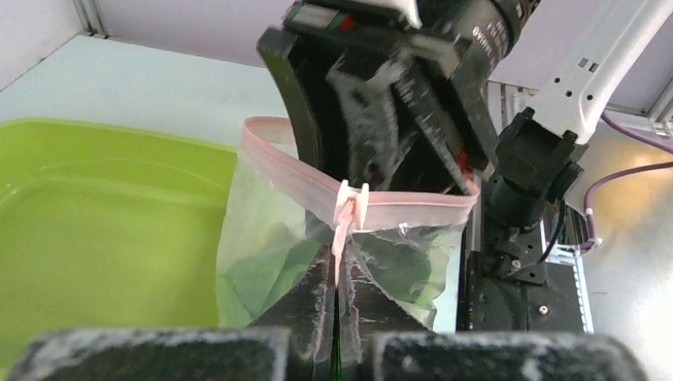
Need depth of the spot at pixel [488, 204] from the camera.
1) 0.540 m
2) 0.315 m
1) 0.540 m
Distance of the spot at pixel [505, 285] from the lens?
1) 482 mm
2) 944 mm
1) 482 mm
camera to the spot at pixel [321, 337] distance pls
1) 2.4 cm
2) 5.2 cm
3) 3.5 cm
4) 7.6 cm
4) 7.6 cm
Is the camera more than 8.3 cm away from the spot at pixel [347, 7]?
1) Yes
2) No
1) Yes
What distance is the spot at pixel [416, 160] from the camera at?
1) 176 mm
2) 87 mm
1) 176 mm
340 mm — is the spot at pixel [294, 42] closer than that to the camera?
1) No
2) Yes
2) Yes
